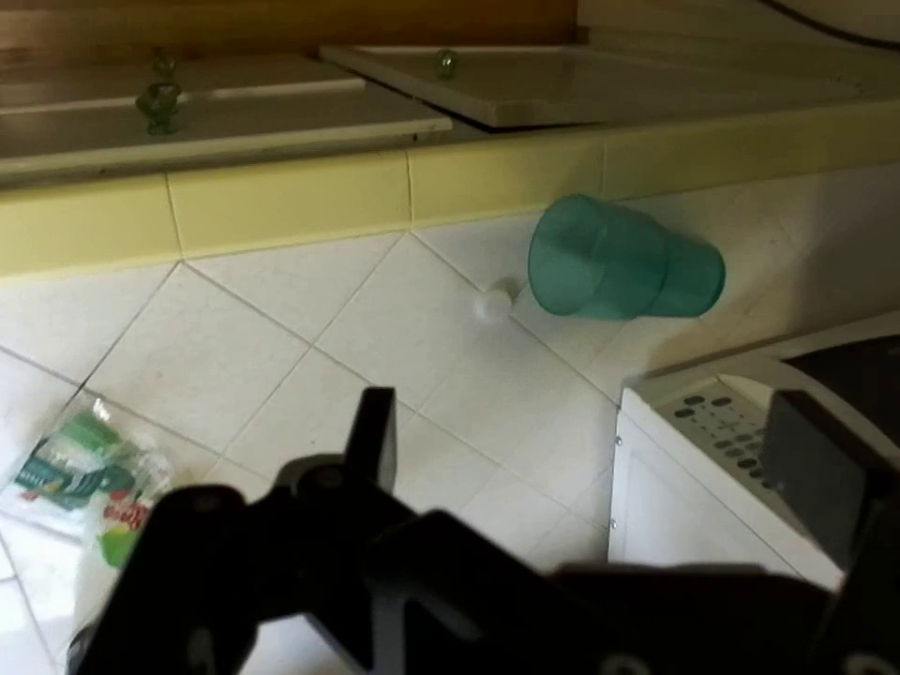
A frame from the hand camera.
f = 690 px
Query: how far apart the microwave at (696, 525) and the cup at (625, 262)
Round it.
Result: 9 in
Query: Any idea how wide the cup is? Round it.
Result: Something like 3 in.
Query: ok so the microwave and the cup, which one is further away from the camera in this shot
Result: The microwave lies farther out.
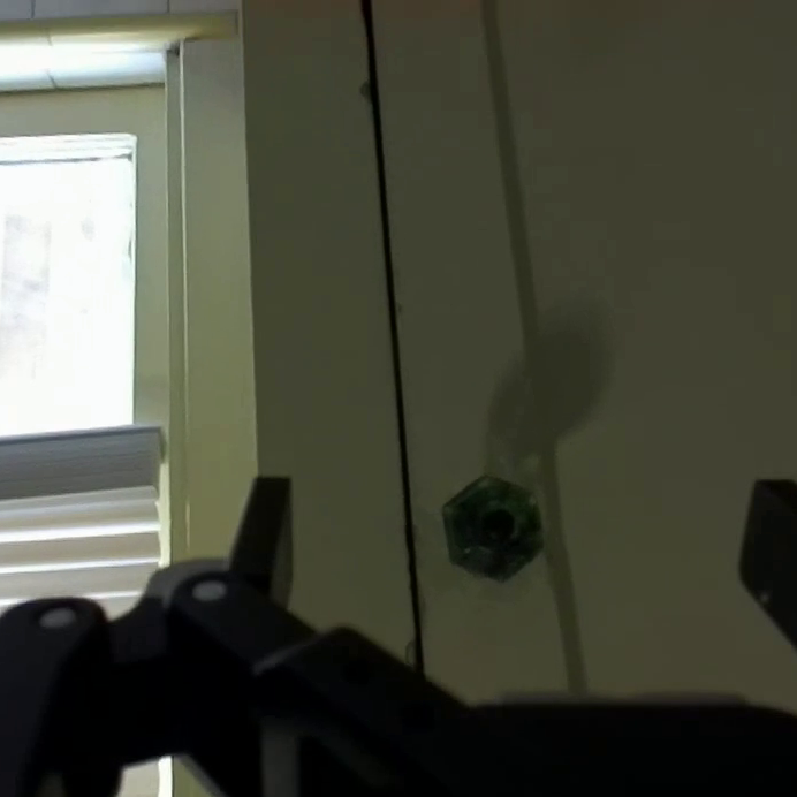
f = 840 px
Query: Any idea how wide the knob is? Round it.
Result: Something like 1 in.
